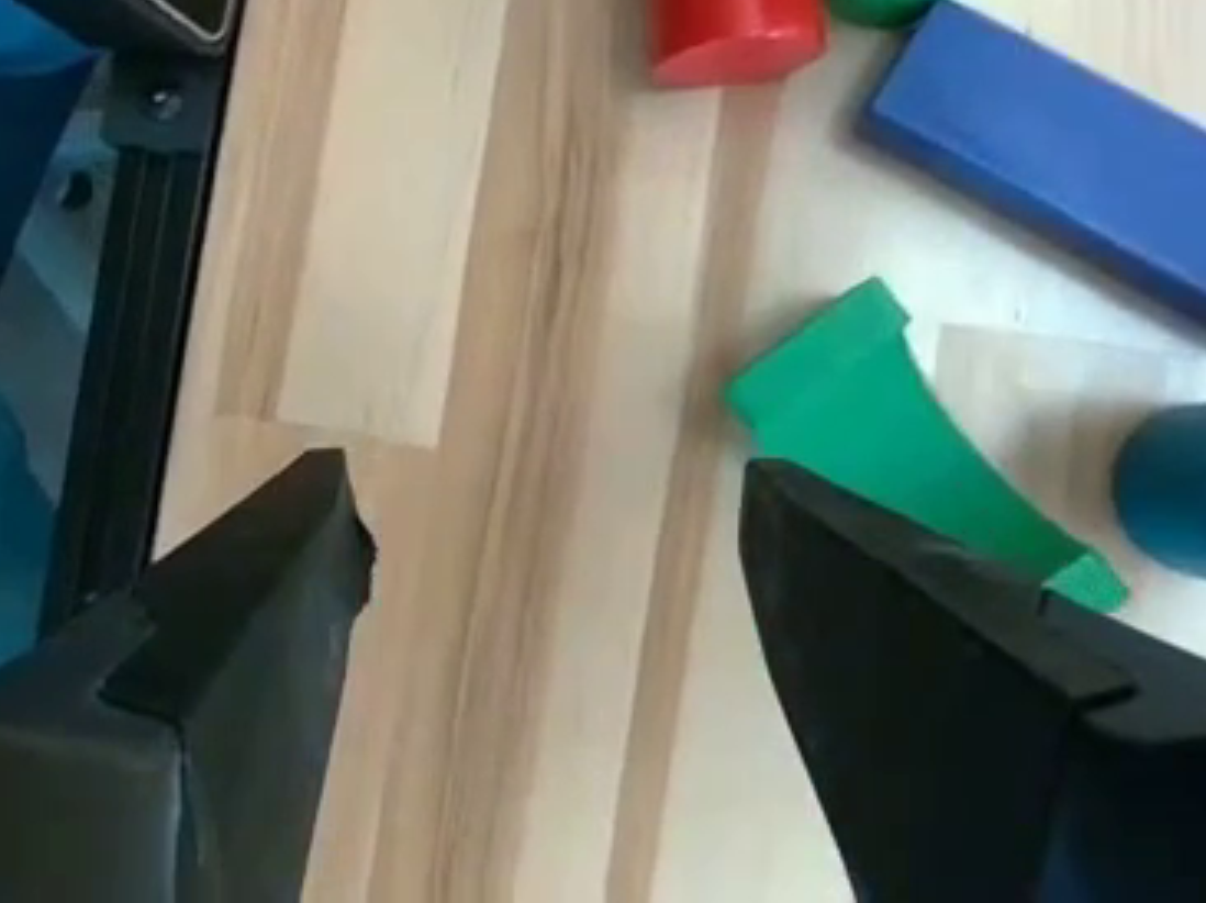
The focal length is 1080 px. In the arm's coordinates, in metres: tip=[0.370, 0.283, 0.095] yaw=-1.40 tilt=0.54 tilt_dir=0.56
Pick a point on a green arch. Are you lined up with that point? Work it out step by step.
Green arch: at (897, 423)
Going straight down, the gripper lands at: (622, 484)
Gap right in the picture ~ 0.046 m
Gap up in the picture ~ 0.010 m
Picture right, in the arm's axes = (cos(yaw), sin(yaw)) = (cos(-1.40), sin(-1.40)) = (0.170, -0.985)
Picture up, in the arm's axes = (-sin(yaw), cos(yaw)) = (0.985, 0.170)
Move = gap right * picture right + gap up * picture up = 0.046 * (0.170, -0.985) + 0.010 * (0.985, 0.170) = (0.018, -0.044) m
New position = tip + move = (0.370, 0.283) + (0.018, -0.044) = (0.388, 0.239) m
Distance to move = sqrt(0.018**2 + (-0.044)**2) = 0.048 m
Lined up (within 0.02 m)? 0.048 >= 0.02, so no
